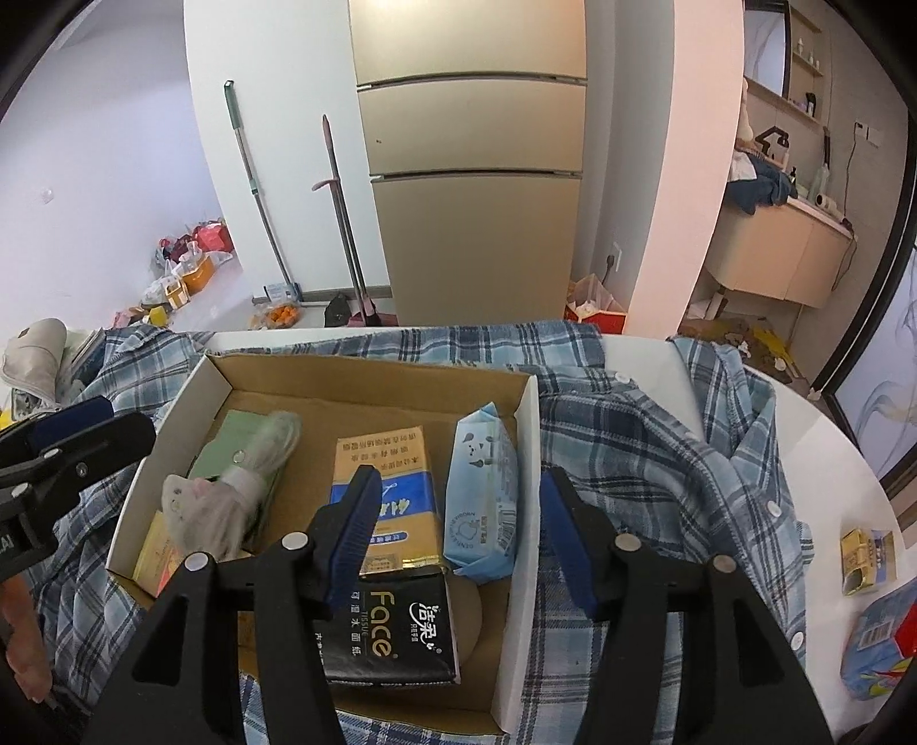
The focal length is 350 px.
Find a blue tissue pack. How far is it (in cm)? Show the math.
Location: (482, 487)
Edges: (446, 492), (517, 494)
Apparent size = sqrt((517 - 446)^2 + (494 - 492)^2) = 71 px
Real size ≈ 3.2 cm
Distance from the camera = focal length * real size / apparent size = 350 * 3.2 / 71 = 15.8 cm
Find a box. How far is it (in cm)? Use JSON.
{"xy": [342, 396], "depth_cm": 23.1}
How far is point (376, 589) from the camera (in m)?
0.12
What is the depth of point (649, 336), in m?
1.16
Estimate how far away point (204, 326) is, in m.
1.61
